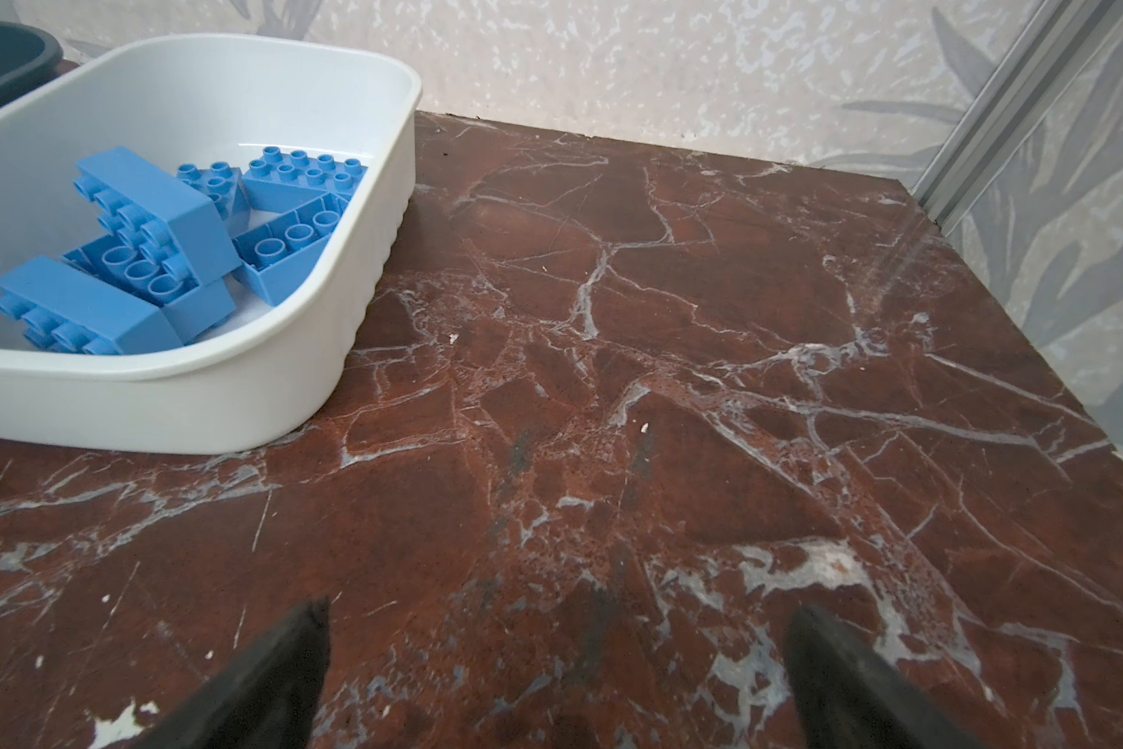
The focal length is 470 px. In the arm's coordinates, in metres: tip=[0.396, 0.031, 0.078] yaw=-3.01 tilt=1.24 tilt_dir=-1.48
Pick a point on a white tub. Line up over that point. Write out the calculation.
White tub: pixel (201, 100)
Where the gripper would land: (522, 701)
Error right in the picture: about -0.207 m
Error up in the picture: about 0.281 m
Picture right, in the arm's axes = (cos(yaw), sin(yaw)) = (cos(-3.01), sin(-3.01)) = (-0.991, -0.131)
Picture up, in the arm's axes = (-sin(yaw), cos(yaw)) = (0.131, -0.991)
Move = error right * picture right + error up * picture up = -0.207 * (-0.991, -0.131) + 0.281 * (0.131, -0.991) = (0.242, -0.251) m
Goal = tip + move = (0.396, 0.031) + (0.242, -0.251) = (0.638, -0.220) m
Length of the move = sqrt(0.242^2 + (-0.251)^2) = 0.349 m
Lined up before moving (within 0.02 m)? 0.349 >= 0.02, so no
